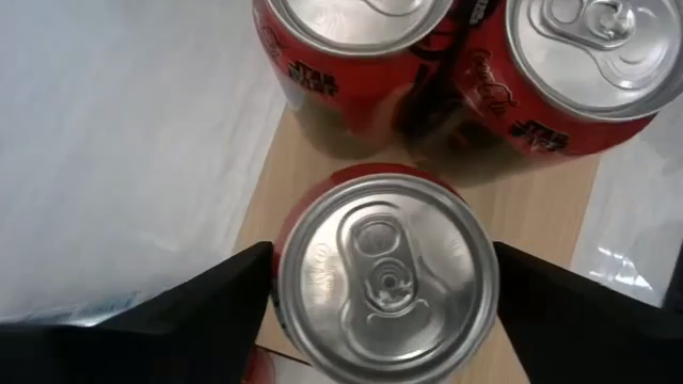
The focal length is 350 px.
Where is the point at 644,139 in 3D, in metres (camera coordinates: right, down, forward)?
(0.229, -0.043, 0.261)

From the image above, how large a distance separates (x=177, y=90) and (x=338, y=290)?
23.6 centimetres

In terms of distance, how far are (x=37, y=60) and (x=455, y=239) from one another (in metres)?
0.333

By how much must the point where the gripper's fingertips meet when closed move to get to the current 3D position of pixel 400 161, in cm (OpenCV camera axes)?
(2.4, -3.9, 9.9)

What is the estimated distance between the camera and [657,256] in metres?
0.255

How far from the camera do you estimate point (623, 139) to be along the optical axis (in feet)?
0.316

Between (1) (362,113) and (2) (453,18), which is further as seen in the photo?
(1) (362,113)

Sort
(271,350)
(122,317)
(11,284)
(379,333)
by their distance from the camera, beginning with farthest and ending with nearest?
(11,284), (271,350), (379,333), (122,317)

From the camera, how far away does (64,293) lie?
9.74 inches

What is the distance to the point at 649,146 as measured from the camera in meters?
0.261

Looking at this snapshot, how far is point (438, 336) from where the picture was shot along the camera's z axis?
3.47 inches

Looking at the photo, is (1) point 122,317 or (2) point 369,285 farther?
(2) point 369,285

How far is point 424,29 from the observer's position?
0.297 ft

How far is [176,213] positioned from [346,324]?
20.7 cm

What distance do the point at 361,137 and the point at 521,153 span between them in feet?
0.216

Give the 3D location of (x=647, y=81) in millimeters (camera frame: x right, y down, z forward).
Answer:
(81, -30, 91)

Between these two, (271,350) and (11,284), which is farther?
(11,284)

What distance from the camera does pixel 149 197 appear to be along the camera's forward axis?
253 millimetres

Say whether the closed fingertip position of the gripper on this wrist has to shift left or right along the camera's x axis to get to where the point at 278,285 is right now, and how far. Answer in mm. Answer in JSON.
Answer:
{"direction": "left", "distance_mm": 27}

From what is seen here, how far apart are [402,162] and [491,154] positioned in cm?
8.6

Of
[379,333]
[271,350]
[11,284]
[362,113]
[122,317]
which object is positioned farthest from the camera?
[11,284]

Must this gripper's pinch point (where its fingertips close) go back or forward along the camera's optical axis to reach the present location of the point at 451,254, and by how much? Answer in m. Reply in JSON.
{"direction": "back", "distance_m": 0.020}

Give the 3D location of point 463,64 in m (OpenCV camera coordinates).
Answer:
(0.036, -0.039, 0.102)

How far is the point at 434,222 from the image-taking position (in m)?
0.090

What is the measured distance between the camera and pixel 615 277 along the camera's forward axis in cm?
25.3

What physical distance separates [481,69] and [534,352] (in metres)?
0.076

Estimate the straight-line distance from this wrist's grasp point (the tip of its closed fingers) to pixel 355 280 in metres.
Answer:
0.022
